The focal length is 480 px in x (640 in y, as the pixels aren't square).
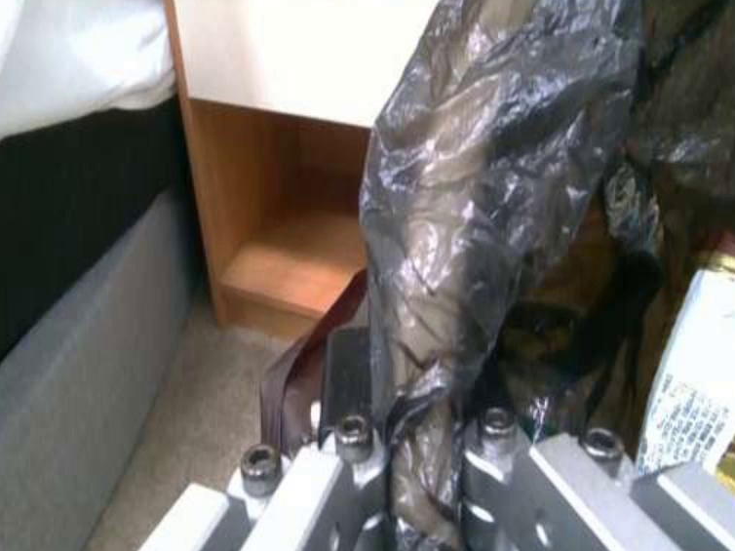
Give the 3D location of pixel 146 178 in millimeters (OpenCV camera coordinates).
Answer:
(-247, -81, 527)

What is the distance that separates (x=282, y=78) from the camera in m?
0.512

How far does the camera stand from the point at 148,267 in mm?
513

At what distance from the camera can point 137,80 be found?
48.6cm

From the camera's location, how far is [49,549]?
0.403 meters

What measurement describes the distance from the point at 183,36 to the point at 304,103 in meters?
0.146

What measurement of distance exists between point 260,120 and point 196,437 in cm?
36.4

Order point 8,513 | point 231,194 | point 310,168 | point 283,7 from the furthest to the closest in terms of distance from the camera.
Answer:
point 310,168 → point 231,194 → point 283,7 → point 8,513

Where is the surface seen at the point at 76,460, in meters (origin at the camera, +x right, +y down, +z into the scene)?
(-0.268, 0.128, 0.424)

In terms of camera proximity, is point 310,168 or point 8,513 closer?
point 8,513

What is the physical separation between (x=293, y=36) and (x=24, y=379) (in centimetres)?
33.5

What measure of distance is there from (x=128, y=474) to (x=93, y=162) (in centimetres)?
26.7

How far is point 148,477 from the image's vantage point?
21.10 inches

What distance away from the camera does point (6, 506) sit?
14.01 inches

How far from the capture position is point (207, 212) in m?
0.633

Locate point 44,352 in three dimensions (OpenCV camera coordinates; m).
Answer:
(-0.273, 0.049, 0.390)

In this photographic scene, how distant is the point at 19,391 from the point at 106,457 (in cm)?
12.1

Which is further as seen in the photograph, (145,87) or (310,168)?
(310,168)

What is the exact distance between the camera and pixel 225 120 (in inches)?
25.38

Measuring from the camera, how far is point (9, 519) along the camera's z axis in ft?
1.176

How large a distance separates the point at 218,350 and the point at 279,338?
0.086 metres

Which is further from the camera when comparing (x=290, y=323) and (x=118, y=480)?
(x=290, y=323)

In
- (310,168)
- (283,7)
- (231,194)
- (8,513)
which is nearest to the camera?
(8,513)
